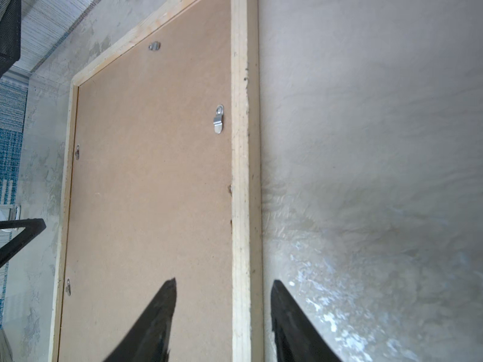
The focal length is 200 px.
Input: how far to the rail at 240,157 from the fingertips
A rough figure will do.
Output: 10 centimeters.
